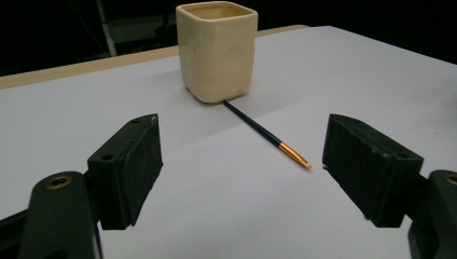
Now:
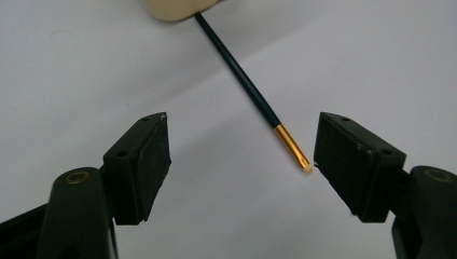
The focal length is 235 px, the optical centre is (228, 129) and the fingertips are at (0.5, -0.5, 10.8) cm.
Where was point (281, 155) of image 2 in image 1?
[285, 161]
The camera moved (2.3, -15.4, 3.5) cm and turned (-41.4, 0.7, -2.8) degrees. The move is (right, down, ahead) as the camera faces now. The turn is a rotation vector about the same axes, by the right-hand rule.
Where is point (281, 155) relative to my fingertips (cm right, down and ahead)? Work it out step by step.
Same point in image 1: (285, 161)
Lens distortion: small
Corrected for the turn = (285, 161) rotated by (41.4, -0.7, 2.8) degrees = (295, -23)
Disparity in y = -23 - 155 = -178 px
Pixels from centre = -23 - 129 = -152 px
Depth = (focal length * move down - pixels from centre * move ahead) / disparity = (235 * (-15.4) - (-152) * 3.5) / (-178) = (-3619 - (-532)) / (-178) = -3087 / (-178) = 17.3 cm
Right of the camera = (x - centre x) * depth / focal length = (281 - 228) * 17.3 / 235 = 3.9 cm
Down from the camera = (y - centre y) * depth / focal length = (155 - 129) * 17.3 / 235 = 1.9 cm
Offset = (right, down, depth) - fingertips = (3.9, 1.9, 17.3) - (0.5, -0.5, 10.8) = (3.4, 2.4, 6.5) cm
Would closing now pinch that exact spot? no
